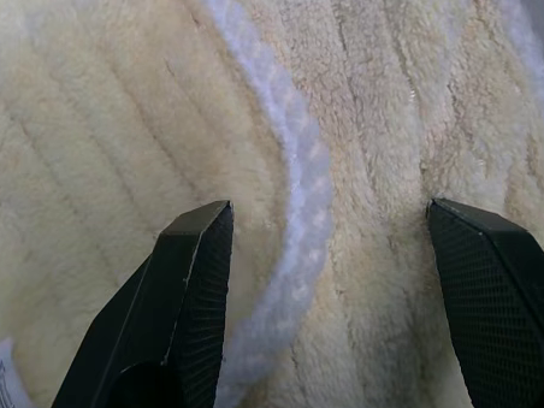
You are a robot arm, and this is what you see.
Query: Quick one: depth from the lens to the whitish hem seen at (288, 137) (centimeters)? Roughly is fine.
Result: Approximately 10 centimeters.
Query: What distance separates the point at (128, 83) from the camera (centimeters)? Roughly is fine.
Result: The point at (128, 83) sits about 11 centimeters away.
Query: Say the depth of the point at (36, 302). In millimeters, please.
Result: Roughly 113 millimeters.
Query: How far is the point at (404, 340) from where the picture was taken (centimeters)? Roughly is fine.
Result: Estimated at 10 centimeters.
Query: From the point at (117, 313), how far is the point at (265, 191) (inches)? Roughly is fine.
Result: Looks like 2 inches.
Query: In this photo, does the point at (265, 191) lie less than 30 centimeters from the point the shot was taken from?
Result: Yes.
